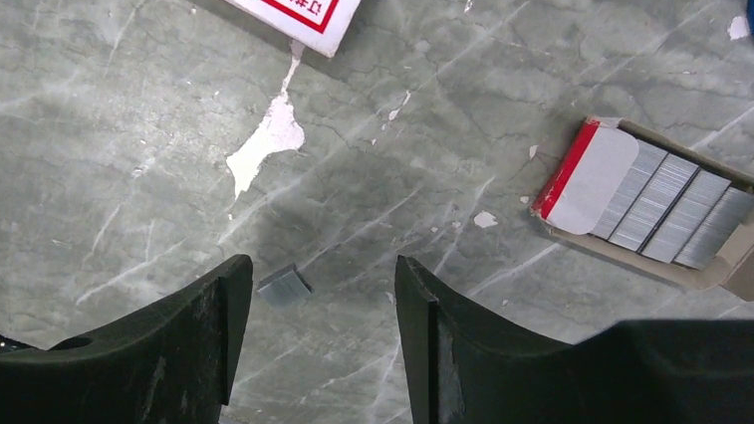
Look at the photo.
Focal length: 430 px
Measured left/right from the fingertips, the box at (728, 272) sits 6 inches right.
